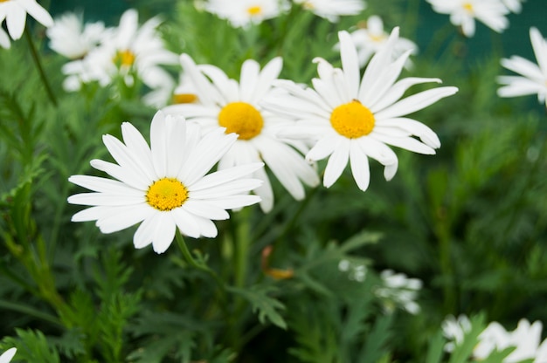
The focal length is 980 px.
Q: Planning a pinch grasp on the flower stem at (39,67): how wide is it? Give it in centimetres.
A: The flower stem at (39,67): about 0.2 cm.
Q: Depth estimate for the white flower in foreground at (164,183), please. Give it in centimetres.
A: It's roughly 29.0 cm from the lens.
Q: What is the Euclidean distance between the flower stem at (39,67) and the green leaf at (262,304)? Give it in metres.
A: The distance is about 0.116 m.
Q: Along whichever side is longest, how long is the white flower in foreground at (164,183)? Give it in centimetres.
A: Somewhere around 5.8 cm.
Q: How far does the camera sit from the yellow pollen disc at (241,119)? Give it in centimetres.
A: Maybe 32.5 cm.
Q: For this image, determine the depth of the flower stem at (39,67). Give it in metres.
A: Around 0.349 m.
